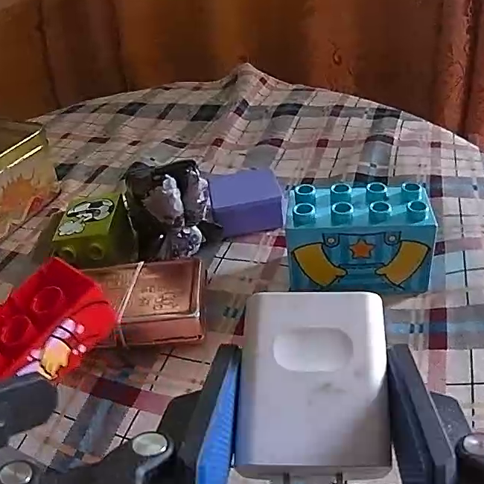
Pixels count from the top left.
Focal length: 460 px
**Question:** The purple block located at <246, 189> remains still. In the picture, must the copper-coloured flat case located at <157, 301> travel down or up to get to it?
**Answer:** Up

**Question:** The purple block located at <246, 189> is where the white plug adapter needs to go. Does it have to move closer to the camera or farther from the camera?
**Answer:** Farther

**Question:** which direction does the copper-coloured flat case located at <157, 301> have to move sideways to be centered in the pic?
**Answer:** Right

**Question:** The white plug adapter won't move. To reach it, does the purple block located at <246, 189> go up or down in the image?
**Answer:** Down

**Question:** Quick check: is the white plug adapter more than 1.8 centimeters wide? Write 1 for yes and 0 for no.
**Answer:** 1

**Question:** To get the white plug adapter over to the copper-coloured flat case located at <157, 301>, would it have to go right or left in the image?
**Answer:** Left

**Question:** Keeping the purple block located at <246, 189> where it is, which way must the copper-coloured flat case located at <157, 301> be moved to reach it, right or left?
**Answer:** Right

